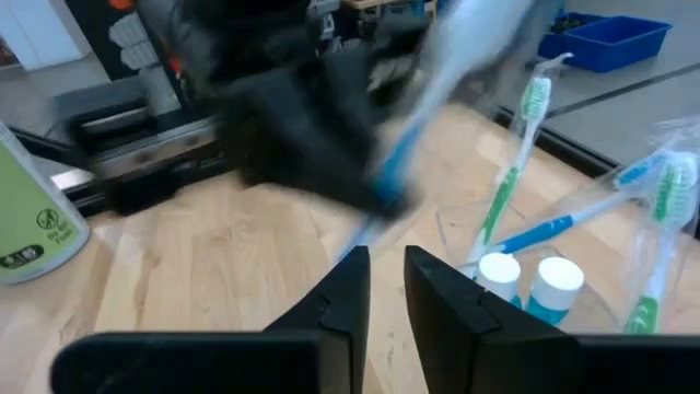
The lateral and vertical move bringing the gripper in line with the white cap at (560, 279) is 0.100 m right and 0.051 m down.
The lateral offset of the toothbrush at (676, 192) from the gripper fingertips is 0.119 m right.
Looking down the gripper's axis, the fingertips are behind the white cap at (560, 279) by 0.065 m.
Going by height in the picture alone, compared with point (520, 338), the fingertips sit higher.
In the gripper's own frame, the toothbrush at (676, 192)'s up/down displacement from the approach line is 0.009 m up.
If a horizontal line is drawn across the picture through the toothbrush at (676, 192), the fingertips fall below it.
